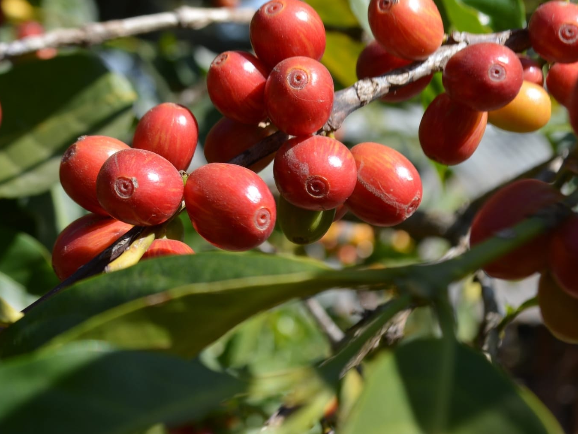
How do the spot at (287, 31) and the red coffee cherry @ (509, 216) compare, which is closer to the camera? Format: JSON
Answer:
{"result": "red coffee cherry @ (509, 216)"}
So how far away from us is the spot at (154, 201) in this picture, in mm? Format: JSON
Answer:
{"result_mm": 123}
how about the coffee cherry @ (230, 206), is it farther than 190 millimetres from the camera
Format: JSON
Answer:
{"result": false}
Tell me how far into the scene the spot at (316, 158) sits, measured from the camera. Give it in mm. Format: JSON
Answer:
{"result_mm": 125}
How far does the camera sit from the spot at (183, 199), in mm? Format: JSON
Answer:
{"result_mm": 131}
